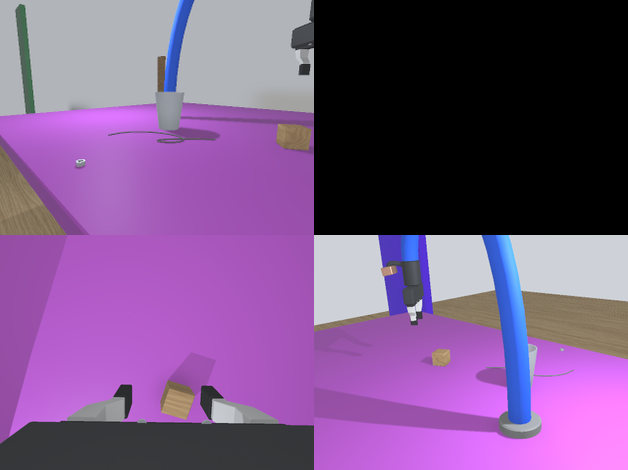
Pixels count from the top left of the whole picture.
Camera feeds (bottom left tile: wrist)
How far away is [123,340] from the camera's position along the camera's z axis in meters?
0.299

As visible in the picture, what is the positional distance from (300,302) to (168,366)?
262 millimetres

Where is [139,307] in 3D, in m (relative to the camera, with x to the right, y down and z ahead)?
(-0.031, -0.080, 0.291)

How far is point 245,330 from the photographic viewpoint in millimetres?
298

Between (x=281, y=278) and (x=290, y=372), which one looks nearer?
(x=281, y=278)

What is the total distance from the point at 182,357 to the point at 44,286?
0.273 metres

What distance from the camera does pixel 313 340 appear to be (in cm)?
30.1

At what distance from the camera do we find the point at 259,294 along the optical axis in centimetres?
28.9

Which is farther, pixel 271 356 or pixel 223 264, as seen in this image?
pixel 271 356

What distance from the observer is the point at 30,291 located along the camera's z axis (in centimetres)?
28.6

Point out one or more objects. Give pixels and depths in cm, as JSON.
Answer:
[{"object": "block", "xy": [176, 400], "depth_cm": 26.8}]

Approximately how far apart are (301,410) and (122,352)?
0.364m

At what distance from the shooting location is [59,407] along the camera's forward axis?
1.032 feet

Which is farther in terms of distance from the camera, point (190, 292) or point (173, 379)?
point (173, 379)

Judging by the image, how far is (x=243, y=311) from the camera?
0.962 ft

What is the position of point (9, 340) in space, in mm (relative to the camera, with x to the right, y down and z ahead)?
(-266, -22, 297)

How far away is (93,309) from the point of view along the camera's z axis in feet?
0.954

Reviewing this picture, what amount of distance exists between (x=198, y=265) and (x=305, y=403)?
333 mm
